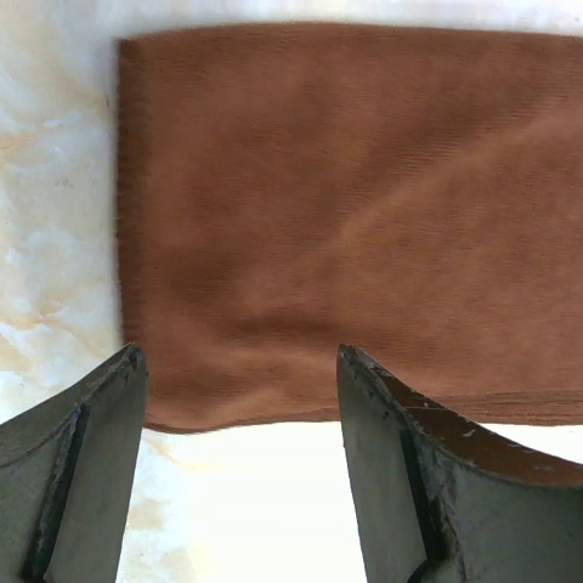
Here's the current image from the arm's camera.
Prompt: Say whether the brown towel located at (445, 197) is less than 20 cm from the pincer tips. Write 1 for yes and 0 for no.
Response: 1

